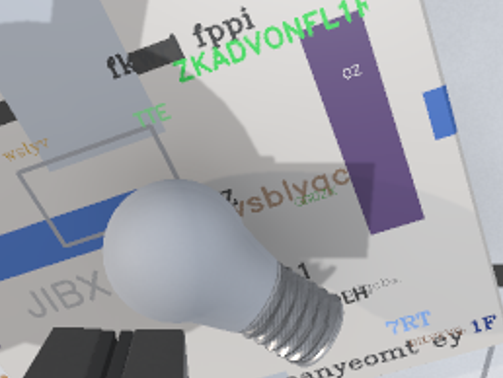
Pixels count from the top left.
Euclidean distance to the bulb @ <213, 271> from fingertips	25 millimetres
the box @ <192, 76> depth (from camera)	136 millimetres
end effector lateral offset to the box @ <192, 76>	7 millimetres to the right
